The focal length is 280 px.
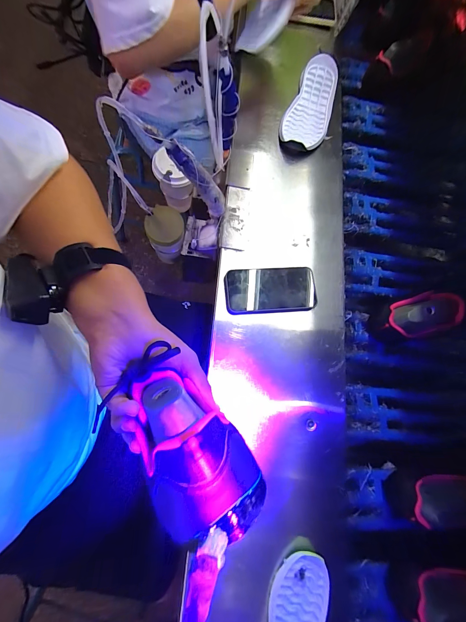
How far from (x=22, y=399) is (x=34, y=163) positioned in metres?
0.227

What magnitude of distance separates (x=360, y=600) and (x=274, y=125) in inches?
34.83

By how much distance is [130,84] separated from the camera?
625mm

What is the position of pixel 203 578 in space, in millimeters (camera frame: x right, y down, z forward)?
(-15, 140, 147)

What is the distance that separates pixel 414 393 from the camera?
55.7 centimetres

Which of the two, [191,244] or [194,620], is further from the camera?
[191,244]

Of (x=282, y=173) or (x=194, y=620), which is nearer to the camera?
(x=194, y=620)

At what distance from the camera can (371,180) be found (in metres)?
0.688

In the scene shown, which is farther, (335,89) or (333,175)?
(335,89)

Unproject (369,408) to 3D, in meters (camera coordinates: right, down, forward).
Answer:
(0.257, 0.184, 0.531)

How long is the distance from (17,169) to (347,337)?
55.1cm

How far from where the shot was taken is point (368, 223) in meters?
0.640

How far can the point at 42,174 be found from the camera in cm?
25.7

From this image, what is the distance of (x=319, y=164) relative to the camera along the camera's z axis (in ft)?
2.013

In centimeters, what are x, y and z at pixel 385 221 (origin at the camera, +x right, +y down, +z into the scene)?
(35.9, -21.1, 66.3)

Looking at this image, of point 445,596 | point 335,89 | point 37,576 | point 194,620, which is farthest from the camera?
point 335,89

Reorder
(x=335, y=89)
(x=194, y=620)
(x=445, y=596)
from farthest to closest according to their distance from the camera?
(x=335, y=89)
(x=445, y=596)
(x=194, y=620)

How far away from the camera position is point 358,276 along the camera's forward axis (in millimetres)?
596

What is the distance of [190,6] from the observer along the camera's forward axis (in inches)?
16.25

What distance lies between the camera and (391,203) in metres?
0.665

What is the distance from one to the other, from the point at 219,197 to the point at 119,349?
34.6cm

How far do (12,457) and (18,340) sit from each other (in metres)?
0.121

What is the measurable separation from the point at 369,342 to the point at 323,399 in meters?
0.160
